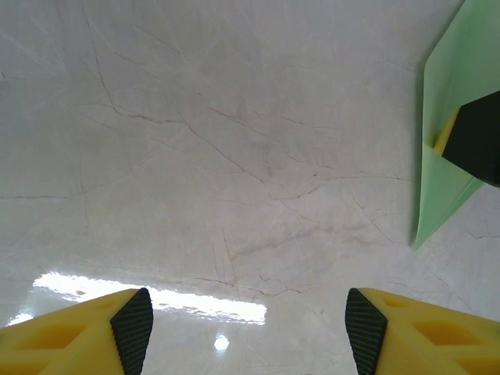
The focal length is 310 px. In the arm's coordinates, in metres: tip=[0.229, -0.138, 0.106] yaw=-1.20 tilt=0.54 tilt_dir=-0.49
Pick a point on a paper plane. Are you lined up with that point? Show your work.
Paper plane: pixel (445, 101)
Spot straight below the gripper: (180, 234)
Offset right in the image: about 0.212 m
Offset up in the image: about 0.086 m
Image right, in the arm's axes = (cos(yaw), sin(yaw)) = (cos(-1.20), sin(-1.20)) = (0.362, -0.932)
Image up, in the arm's axes = (-sin(yaw), cos(yaw)) = (0.932, 0.362)
Move = offset right * image right + offset up * image up = 0.212 * (0.362, -0.932) + 0.086 * (0.932, 0.362) = (0.157, -0.166) m
Target = tip + move = (0.229, -0.138) + (0.157, -0.166) = (0.386, -0.304) m
Length of the move = sqrt(0.157^2 + (-0.166)^2) = 0.228 m
Lined up (within 0.02 m)? 0.228 >= 0.02, so no
